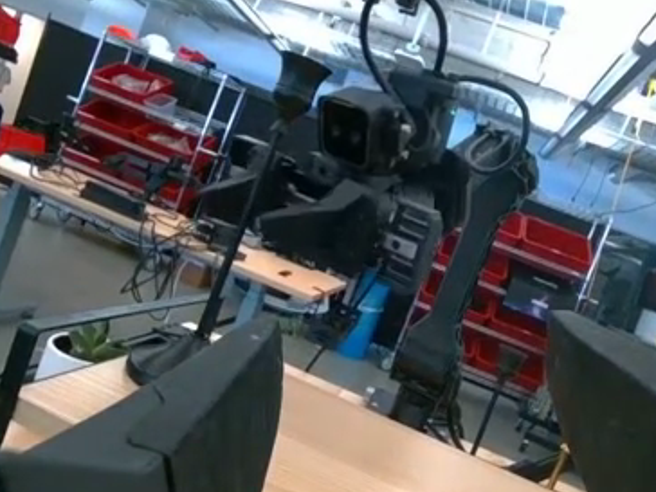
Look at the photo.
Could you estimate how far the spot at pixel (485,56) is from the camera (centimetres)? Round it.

~420 cm

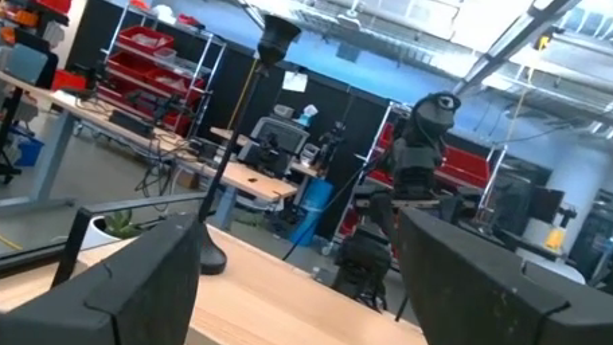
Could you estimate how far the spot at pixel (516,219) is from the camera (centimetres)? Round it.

~434 cm

